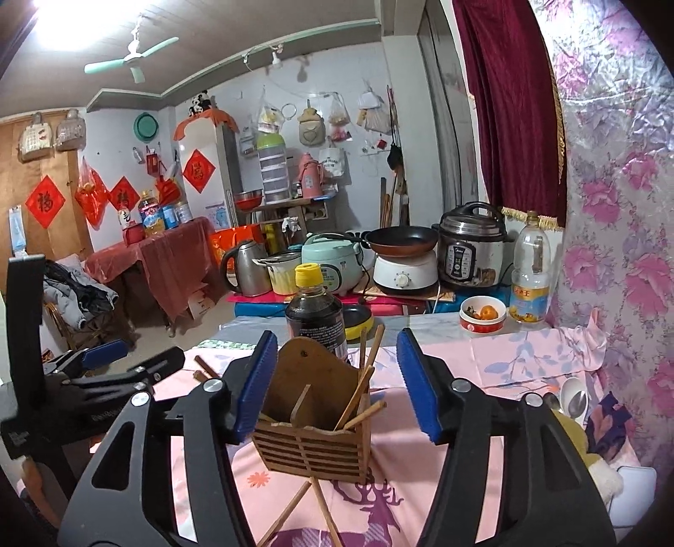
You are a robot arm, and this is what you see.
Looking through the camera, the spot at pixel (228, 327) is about 0.80 metres away.
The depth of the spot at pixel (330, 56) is 1.83 metres.
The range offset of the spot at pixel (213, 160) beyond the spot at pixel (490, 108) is 1.37 metres.
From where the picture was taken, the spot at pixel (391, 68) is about 1.66 metres away.
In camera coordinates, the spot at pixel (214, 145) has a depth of 2.01 metres.
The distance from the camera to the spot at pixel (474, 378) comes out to 0.40 metres.
